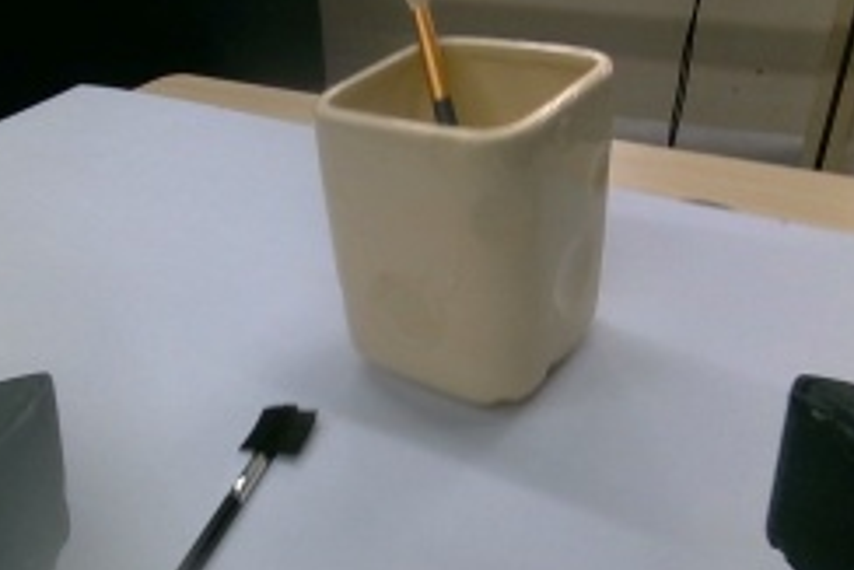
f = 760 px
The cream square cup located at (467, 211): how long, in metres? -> At its longest, the cream square cup located at (467, 211) measures roughly 0.137 m.
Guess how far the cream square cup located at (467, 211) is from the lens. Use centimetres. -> The camera sees the cream square cup located at (467, 211) at a depth of 23.1 cm.
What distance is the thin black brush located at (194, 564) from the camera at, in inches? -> The distance from the camera to the thin black brush located at (194, 564) is 9.7 in.
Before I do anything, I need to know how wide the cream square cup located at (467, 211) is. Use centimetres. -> The true width of the cream square cup located at (467, 211) is 9.7 cm.
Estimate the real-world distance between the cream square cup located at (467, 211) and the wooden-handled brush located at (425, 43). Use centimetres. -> A straight line from the cream square cup located at (467, 211) to the wooden-handled brush located at (425, 43) would be 9.0 cm long.
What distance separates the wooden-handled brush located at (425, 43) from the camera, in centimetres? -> The wooden-handled brush located at (425, 43) has a depth from the camera of 28.3 cm.
